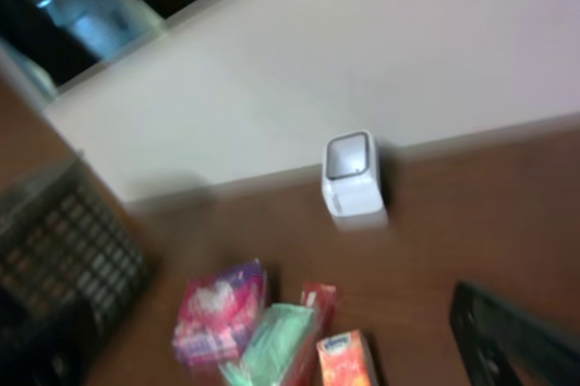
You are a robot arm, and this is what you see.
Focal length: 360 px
How far are the tips of the gripper jaws from the small orange rectangular tissue pack, in millimeters? Just the number. 326
